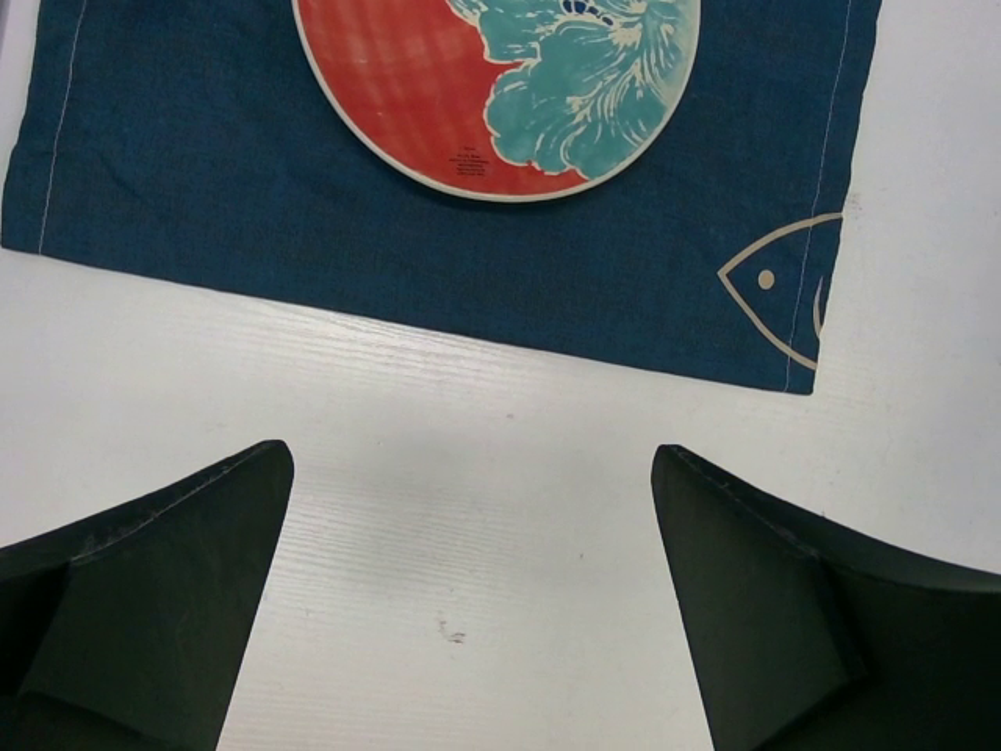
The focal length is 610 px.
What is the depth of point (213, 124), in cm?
31.8
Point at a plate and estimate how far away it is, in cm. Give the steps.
Position in the image: (495, 100)
Endpoints: (330, 100), (678, 100)
Size in the image = 678 − 330 = 348 px
Physical size ≈ 18.4 cm
Depth = focal length × physical size / size in the image = 610 × 18.4 / 348 = 32.3 cm
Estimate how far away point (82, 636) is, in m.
0.074
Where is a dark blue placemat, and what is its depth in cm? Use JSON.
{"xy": [185, 155], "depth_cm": 31.7}
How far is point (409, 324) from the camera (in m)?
0.336
